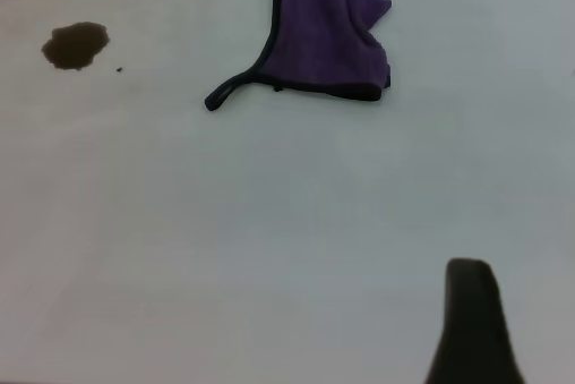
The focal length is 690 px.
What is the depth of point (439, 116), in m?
0.55
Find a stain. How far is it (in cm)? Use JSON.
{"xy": [77, 47], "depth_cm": 58.4}
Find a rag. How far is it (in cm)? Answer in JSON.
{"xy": [328, 40], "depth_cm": 57.9}
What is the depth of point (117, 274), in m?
0.48
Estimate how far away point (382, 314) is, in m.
0.47
